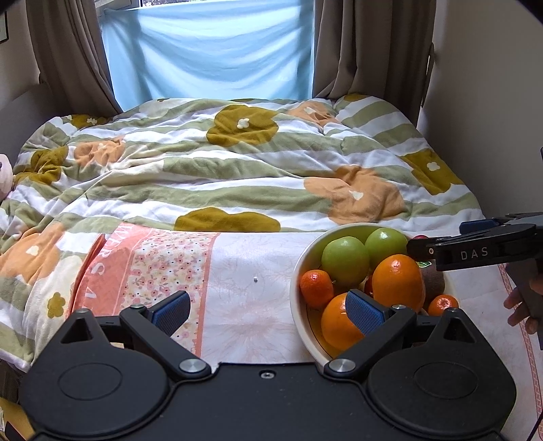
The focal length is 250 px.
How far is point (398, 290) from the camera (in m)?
0.194
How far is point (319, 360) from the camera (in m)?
0.193
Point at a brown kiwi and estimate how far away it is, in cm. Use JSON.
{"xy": [434, 281], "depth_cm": 23.3}
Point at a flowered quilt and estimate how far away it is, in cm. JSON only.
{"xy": [276, 166], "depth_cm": 75.2}
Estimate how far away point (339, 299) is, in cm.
22.3
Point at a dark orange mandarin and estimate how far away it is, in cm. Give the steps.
Pixel: (315, 284)
Edges: (302, 295), (331, 281)
Size in pixels = √((331 - 302)² + (295 - 281)²) = 32 px
Actual size ≈ 3.1 cm
Depth = focal length × actual size / size in pixels = 250 × 3.1 / 32 = 24.2 cm
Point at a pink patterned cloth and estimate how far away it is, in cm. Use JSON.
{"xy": [142, 264], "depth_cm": 29.9}
